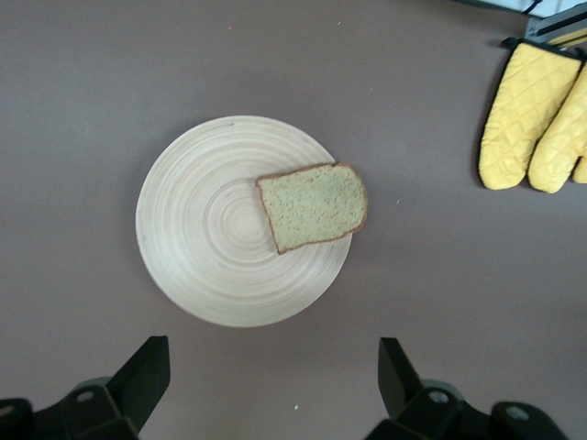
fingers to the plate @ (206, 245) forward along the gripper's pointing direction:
36 cm
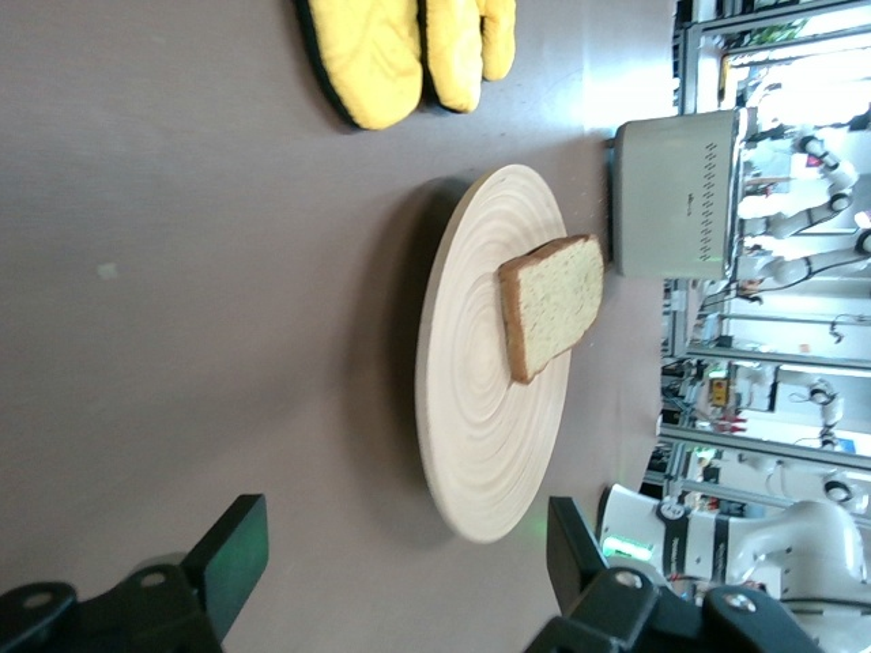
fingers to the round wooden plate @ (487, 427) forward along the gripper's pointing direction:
29 cm
